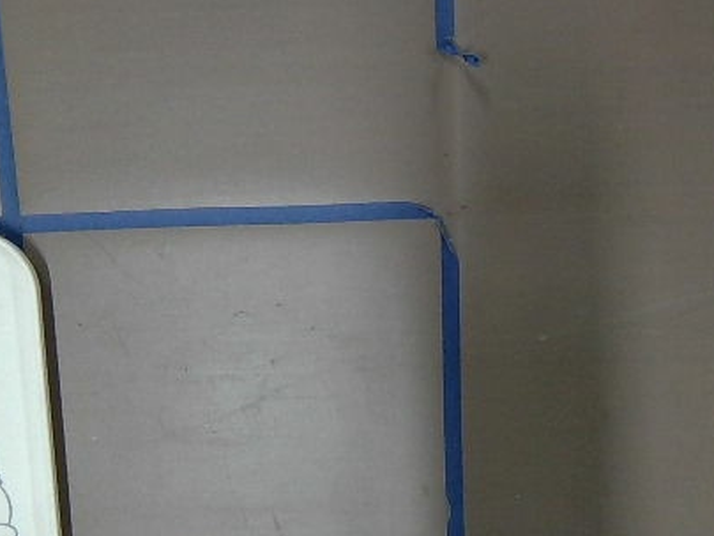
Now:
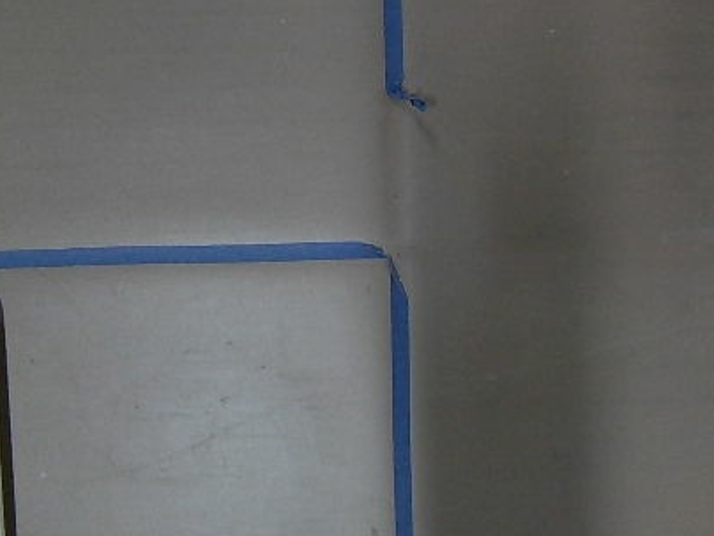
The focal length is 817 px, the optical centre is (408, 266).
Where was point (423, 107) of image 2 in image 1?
[475, 62]
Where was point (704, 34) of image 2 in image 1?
out of view
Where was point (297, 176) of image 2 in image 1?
[346, 134]
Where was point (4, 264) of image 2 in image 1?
[50, 227]
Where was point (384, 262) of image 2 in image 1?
[434, 222]
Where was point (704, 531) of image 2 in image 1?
out of view
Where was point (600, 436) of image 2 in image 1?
[650, 394]
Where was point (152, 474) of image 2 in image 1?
[203, 436]
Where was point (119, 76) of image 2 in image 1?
[162, 34]
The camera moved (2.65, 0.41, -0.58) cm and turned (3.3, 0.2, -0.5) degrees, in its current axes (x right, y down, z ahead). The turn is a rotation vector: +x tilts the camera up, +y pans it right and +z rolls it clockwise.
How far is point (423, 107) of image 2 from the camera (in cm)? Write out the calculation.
Match in image 1: (475, 62)
Lens distortion: small
Corrected for the turn = (475, 62) rotated by (-3.3, -0.2, 0.5) degrees = (473, 112)
Parallax in x = 473 - 423 = 50 px
Pixels from centre = 473 - 408 = 65 px
Depth = (focal length · move right - pixels from centre · move ahead) / parallax = (817 · 2.65 - 65 · (-0.58)) / 50 = (2165.05 - (-37.7)) / 50 = 2202.75 / 50 = 44.1 cm
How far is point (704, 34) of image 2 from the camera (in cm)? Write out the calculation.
Match in image 1: out of view, so can't triangulate
Estimated depth ≈ 44.7 cm
